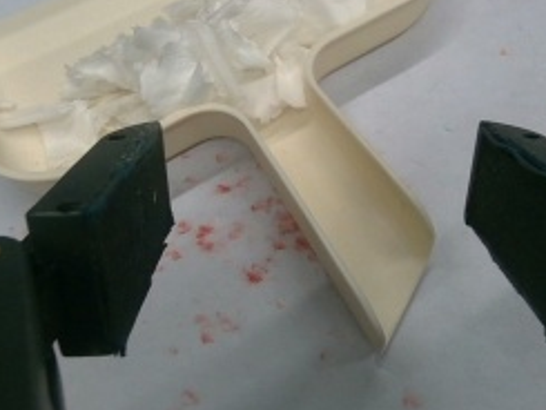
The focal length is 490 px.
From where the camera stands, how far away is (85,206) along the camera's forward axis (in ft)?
0.248

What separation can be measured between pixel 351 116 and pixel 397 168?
24mm

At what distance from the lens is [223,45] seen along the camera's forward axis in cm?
14.8

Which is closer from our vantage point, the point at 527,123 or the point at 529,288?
the point at 529,288

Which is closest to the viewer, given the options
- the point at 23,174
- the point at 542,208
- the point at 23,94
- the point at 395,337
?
the point at 542,208

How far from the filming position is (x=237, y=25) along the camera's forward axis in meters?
0.152

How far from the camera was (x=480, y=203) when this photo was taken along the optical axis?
0.100m

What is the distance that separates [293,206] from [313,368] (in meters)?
0.046

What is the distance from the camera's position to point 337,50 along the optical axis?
0.160m

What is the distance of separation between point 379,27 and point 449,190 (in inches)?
2.37

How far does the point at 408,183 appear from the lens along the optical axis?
147 mm

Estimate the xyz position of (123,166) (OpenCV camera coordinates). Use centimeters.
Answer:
(-2.7, -0.7, 8.7)

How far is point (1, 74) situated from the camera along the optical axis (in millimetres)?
190

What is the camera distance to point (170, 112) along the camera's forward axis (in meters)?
0.147

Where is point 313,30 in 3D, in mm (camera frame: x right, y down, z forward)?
(14, -60, 163)

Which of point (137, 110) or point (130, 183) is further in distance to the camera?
point (137, 110)

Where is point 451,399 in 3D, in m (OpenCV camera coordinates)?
(0.045, 0.049, 0.122)

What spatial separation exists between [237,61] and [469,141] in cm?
7.7

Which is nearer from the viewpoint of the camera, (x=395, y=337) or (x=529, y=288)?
(x=529, y=288)

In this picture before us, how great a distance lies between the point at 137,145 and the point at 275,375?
7.2 centimetres

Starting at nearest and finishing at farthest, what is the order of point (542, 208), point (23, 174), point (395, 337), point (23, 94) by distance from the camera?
point (542, 208), point (395, 337), point (23, 174), point (23, 94)

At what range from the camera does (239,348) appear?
13.4 centimetres

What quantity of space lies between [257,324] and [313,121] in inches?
2.68
